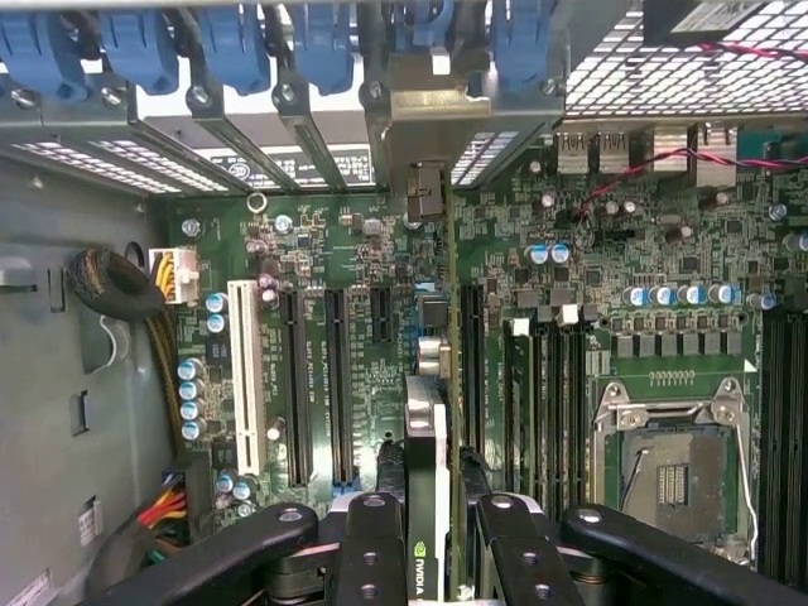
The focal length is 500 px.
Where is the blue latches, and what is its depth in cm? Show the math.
Position in the image: (229, 43)
Edge pixels: (205, 55), (264, 42)
Apparent span = √((264 - 205)² + (55 - 42)²) = 60 px
Actual span ≈ 1.2 cm
Depth = focal length × actual span / apparent span = 500 × 1.2 / 60 = 10.0 cm
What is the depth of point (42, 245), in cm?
15.3
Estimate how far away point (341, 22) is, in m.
0.100
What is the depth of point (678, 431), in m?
0.234
